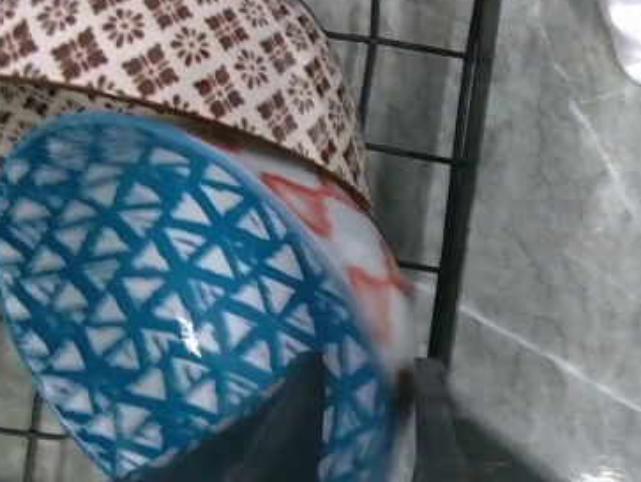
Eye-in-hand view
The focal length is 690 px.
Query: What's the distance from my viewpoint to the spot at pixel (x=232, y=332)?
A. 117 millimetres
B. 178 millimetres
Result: B.
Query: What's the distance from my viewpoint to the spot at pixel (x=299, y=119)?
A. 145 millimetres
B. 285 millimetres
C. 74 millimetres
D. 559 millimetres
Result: A.
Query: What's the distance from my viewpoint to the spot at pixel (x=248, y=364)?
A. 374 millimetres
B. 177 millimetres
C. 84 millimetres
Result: B.
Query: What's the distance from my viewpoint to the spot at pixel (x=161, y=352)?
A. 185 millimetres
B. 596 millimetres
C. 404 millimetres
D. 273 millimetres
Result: A.
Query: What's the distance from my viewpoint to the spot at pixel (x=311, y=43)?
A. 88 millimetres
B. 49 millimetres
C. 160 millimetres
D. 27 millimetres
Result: C.
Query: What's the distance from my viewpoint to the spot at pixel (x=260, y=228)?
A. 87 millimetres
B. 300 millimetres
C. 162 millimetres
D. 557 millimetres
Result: C.
